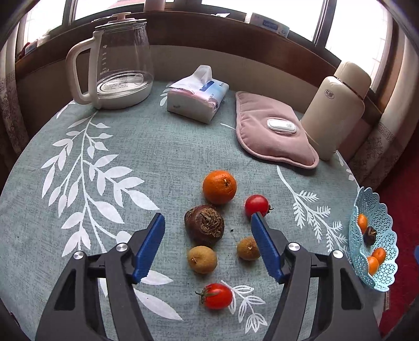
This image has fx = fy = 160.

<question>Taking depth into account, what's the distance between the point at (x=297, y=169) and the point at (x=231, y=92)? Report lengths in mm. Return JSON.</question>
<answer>{"result_mm": 286}</answer>
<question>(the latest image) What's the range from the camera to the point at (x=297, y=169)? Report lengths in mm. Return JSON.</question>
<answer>{"result_mm": 257}</answer>
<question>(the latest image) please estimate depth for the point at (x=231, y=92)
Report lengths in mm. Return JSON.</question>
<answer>{"result_mm": 412}</answer>
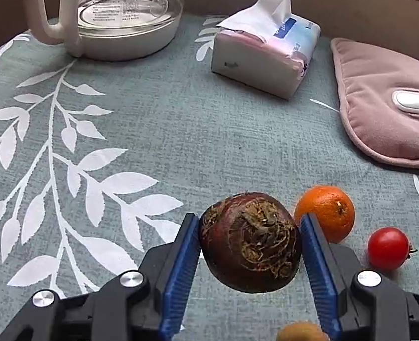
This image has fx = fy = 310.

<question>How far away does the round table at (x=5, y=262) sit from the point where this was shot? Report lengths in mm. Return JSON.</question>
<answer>{"result_mm": 152}</answer>
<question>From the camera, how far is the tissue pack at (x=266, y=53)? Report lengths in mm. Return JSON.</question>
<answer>{"result_mm": 272}</answer>
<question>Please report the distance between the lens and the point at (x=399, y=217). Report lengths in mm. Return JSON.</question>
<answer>{"result_mm": 204}</answer>
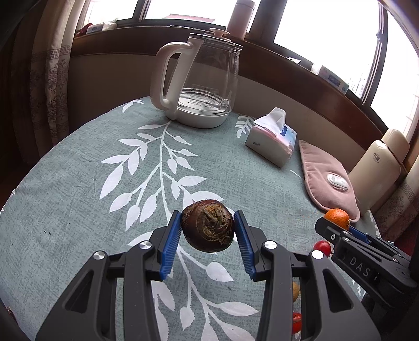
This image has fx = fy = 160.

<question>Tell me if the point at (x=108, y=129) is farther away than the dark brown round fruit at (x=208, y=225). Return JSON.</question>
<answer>{"result": true}</answer>
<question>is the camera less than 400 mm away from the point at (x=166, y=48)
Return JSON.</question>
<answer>{"result": true}</answer>
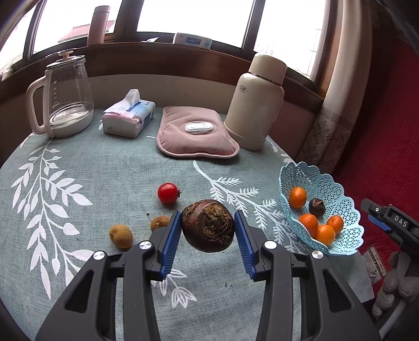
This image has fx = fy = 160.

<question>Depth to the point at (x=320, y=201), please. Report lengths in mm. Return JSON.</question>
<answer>{"result_mm": 255}</answer>
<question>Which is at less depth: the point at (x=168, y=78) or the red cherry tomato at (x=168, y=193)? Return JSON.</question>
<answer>{"result": "red cherry tomato at (x=168, y=193)"}</answer>
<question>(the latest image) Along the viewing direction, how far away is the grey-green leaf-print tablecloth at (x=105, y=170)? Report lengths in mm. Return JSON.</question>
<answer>{"result_mm": 228}</answer>
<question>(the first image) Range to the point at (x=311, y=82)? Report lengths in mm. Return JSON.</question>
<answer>{"result_mm": 421}</answer>
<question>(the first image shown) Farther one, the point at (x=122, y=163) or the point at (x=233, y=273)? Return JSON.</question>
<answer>{"result": "point at (x=122, y=163)"}</answer>
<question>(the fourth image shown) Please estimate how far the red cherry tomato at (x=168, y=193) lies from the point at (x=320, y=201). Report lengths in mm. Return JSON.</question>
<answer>{"result_mm": 276}</answer>
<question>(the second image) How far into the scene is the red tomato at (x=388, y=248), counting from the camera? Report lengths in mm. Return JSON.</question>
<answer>{"result_mm": 166}</answer>
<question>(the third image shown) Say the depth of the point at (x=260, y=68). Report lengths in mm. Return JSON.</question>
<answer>{"result_mm": 390}</answer>
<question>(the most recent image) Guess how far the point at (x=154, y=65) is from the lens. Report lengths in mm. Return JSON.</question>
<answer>{"result_mm": 421}</answer>
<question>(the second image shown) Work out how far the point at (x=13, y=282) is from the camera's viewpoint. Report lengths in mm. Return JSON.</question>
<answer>{"result_mm": 146}</answer>
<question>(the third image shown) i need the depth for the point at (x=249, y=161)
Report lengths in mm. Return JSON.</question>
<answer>{"result_mm": 272}</answer>
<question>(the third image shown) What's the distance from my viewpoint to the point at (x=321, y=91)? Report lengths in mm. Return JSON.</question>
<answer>{"result_mm": 365}</answer>
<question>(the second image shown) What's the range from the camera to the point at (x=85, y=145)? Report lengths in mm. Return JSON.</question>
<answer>{"result_mm": 220}</answer>
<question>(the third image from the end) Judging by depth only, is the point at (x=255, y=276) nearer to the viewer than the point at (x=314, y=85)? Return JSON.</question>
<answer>{"result": true}</answer>
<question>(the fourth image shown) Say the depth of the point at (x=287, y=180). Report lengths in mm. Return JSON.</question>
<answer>{"result_mm": 285}</answer>
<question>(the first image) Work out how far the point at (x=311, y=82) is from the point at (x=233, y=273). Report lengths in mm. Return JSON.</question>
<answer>{"result_mm": 612}</answer>
